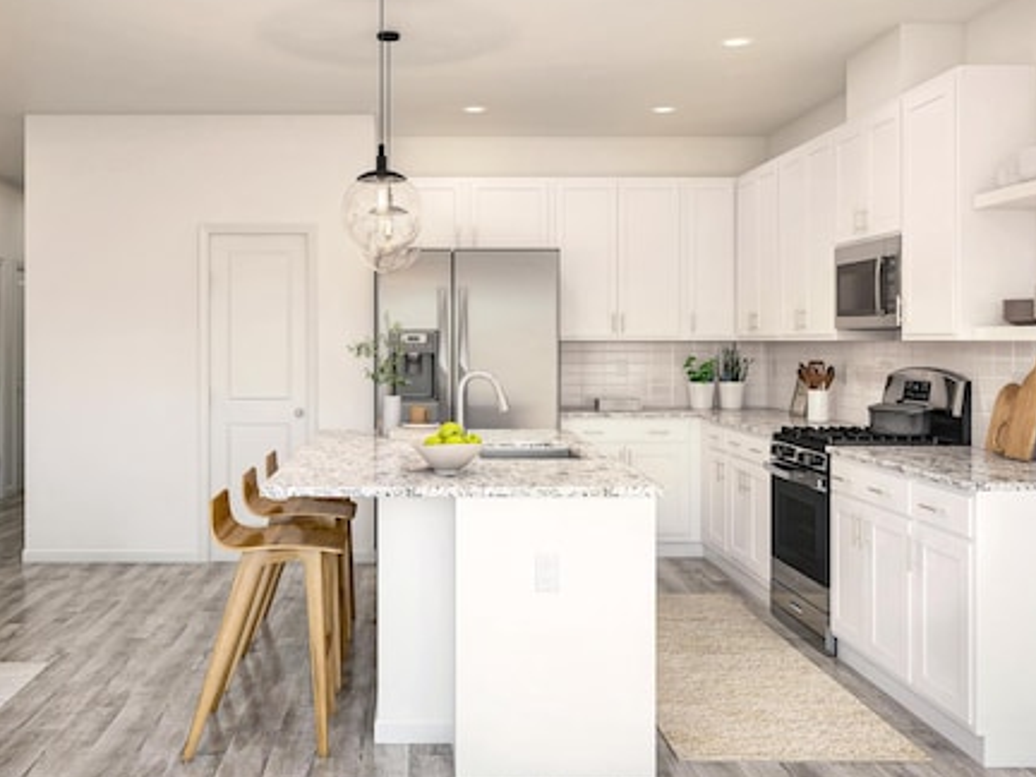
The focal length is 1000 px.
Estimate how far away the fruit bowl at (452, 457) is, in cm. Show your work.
Opposite edges: (415, 448), (482, 448)
Physical size ≈ 21.9 cm
Apparent size = 482 - 415 = 67 px
Distance from the camera = focal length * physical size / apparent size = 1000 * 21.9 / 67 = 326.9 cm
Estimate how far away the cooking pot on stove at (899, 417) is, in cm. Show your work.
Opposite edges: (868, 418), (931, 420)
Physical size ≈ 27.5 cm
Apparent size = sqrt((931 - 868)^2 + (420 - 418)^2) = 63 px
Distance from the camera = focal length * physical size / apparent size = 1000 * 27.5 / 63 = 436.5 cm
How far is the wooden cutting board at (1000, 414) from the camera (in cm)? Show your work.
Opposite edges: (1008, 382), (993, 453)
Physical size ≈ 28.4 cm
Apparent size = sqrt((1008 - 993)^2 + (453 - 382)^2) = 73 px
Distance from the camera = focal length * physical size / apparent size = 1000 * 28.4 / 73 = 389.0 cm
